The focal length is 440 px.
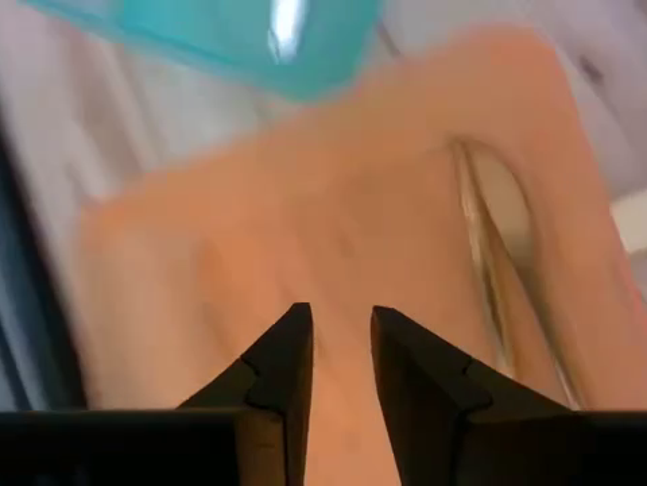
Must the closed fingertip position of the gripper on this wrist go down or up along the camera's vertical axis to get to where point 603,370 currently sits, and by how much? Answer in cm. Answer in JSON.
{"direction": "down", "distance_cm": 2.7}

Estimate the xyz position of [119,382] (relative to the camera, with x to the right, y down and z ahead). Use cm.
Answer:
(-11.8, 8.1, 24.4)

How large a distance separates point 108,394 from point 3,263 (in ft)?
0.367

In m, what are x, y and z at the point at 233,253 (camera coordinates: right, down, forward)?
(-0.046, 0.005, 0.220)

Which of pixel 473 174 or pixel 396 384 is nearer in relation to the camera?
pixel 396 384

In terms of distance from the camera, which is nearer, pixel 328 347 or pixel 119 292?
pixel 328 347

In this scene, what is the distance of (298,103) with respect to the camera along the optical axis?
0.691 feet

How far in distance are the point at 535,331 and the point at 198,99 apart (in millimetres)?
196

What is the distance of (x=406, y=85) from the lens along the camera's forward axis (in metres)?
0.193

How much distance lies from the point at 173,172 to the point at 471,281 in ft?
0.533

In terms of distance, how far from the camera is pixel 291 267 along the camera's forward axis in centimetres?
20.9

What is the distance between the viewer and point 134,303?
0.795 ft

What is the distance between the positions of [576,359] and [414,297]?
0.063 metres

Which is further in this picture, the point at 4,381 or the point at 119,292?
the point at 4,381

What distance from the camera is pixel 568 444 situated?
39 mm

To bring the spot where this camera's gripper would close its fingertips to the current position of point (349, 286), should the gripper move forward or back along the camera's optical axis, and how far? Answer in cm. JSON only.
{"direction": "forward", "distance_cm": 8.9}

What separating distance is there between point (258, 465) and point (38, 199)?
30.0 cm

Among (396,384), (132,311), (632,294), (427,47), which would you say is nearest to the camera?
(396,384)

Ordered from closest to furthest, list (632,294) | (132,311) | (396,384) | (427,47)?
(396,384) → (632,294) → (427,47) → (132,311)

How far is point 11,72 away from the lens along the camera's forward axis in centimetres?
28.9

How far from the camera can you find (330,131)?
0.671ft

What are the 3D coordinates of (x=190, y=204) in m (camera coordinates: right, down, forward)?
(-0.071, -0.021, 0.231)

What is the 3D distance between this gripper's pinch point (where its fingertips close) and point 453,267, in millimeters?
89

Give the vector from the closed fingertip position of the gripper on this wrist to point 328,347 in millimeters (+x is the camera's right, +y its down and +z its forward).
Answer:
(-2, 28, 92)

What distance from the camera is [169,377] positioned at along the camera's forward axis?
0.760ft

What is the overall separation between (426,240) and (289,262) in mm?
65

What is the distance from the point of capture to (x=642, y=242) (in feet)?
0.529
